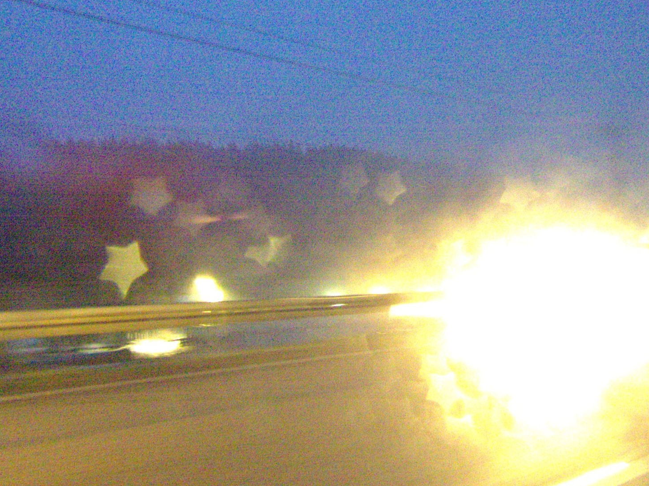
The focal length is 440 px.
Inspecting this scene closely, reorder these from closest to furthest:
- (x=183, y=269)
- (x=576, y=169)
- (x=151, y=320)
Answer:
(x=151, y=320) < (x=576, y=169) < (x=183, y=269)

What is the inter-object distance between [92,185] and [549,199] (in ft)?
62.7

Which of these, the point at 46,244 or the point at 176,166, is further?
the point at 46,244

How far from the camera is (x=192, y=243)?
71.5 feet

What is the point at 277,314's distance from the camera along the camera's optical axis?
653 centimetres

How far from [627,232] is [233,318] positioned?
6033 mm

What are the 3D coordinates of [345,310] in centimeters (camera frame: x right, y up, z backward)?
(35, -106, -709)

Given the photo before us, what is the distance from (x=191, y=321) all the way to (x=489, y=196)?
6.95m

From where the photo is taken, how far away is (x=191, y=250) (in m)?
21.1

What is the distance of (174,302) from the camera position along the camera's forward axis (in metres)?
5.82

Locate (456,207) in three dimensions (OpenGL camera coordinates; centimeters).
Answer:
(302, 78, -996)

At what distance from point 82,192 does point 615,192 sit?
25507mm

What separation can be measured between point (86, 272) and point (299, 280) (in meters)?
20.9

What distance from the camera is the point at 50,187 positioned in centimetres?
1950

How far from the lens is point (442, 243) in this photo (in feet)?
33.5

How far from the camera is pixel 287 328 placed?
26.9 metres

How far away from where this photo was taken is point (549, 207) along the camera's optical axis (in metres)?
9.20

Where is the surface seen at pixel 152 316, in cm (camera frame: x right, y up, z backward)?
(-222, -92, -573)

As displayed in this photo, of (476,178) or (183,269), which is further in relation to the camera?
(183,269)

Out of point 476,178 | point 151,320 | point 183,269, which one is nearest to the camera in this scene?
point 151,320

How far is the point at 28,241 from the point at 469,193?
23.8m

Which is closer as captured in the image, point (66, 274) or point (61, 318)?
point (61, 318)

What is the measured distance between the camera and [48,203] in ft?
77.1
